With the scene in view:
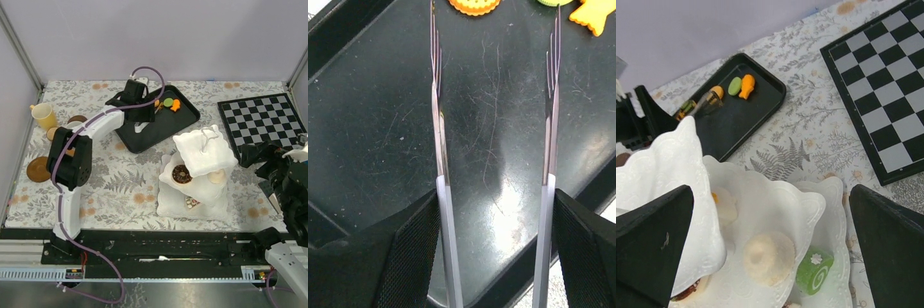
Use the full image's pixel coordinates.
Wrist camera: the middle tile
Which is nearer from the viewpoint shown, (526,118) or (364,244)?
(364,244)

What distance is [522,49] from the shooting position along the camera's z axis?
0.22 m

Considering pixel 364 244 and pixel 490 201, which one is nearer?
pixel 364 244

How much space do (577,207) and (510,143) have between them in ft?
0.40

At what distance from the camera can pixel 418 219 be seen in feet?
0.35

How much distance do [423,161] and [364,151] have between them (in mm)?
44

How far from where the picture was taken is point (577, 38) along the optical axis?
0.717 ft

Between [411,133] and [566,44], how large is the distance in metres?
0.14

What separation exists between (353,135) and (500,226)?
136 millimetres

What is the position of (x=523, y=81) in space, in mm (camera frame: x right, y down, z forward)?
(50, -59, 220)

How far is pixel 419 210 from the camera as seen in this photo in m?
0.11

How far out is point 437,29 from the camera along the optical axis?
0.21m

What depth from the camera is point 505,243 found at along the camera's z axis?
0.23 metres

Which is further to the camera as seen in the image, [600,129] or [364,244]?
[600,129]

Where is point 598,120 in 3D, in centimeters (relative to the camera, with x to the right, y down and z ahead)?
(11.8, -2.9, 22.5)

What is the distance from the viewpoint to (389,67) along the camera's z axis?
0.22 m

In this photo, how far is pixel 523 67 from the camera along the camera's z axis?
219 mm
